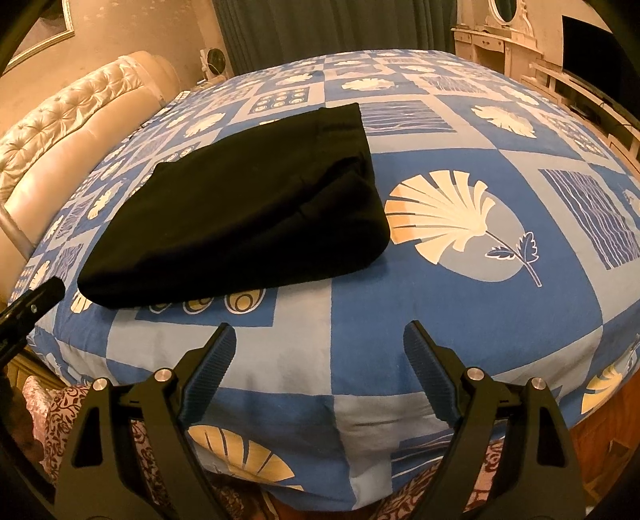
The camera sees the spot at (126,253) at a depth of 161 millimetres.
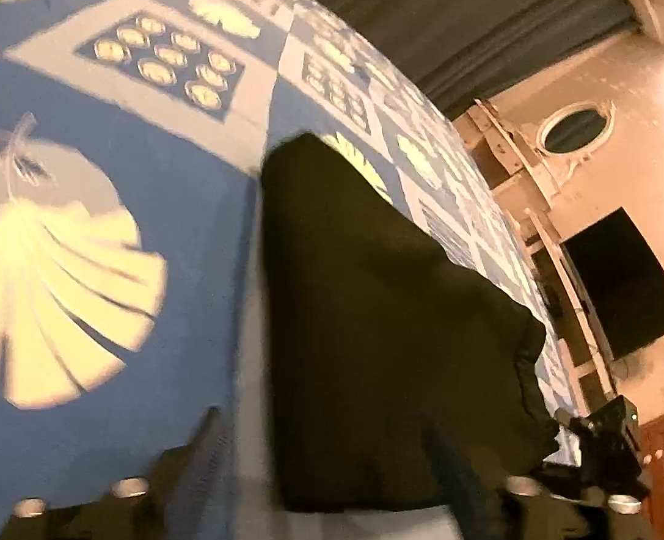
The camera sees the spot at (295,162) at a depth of 256 millimetres.
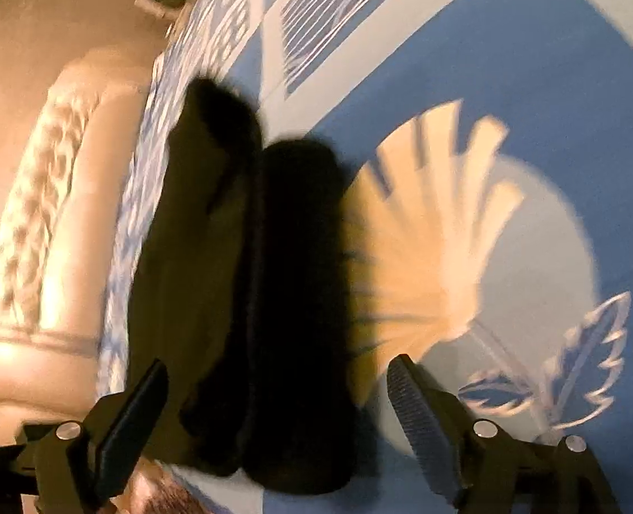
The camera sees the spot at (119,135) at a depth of 1339 millimetres.
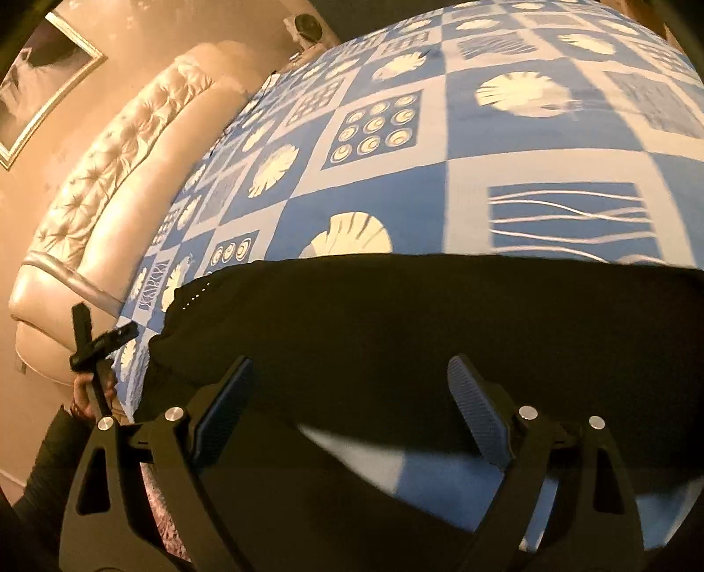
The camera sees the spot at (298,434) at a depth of 187 millimetres.
